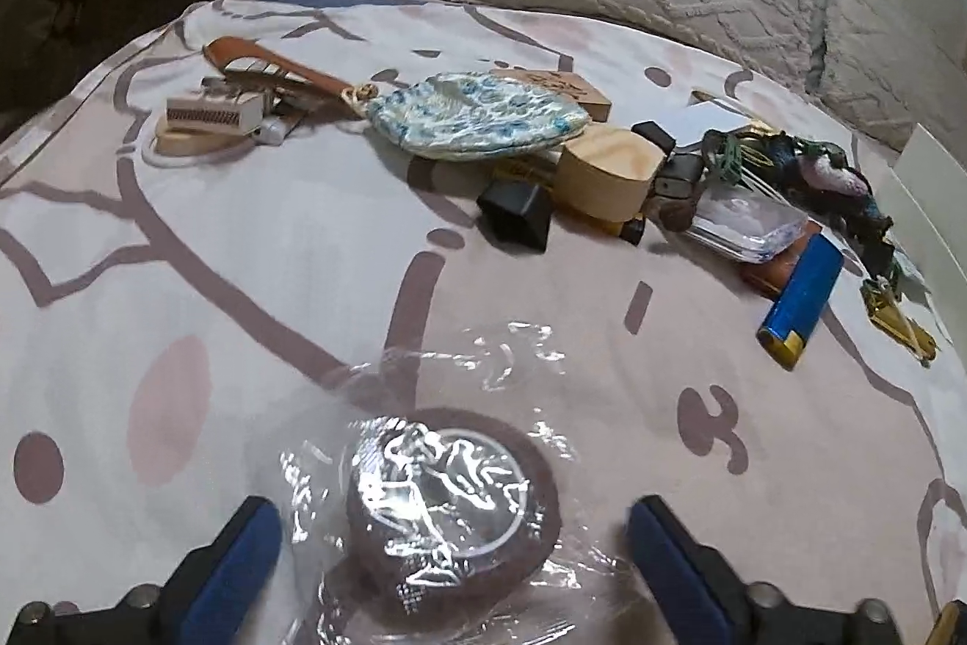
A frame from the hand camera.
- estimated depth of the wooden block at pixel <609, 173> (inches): 7
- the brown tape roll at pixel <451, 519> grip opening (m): 0.05
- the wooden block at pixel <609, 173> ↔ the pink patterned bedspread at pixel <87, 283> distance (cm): 22
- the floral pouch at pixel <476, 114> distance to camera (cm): 20
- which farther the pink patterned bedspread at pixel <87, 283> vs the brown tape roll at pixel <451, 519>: pink patterned bedspread
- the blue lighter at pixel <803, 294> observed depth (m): 0.16
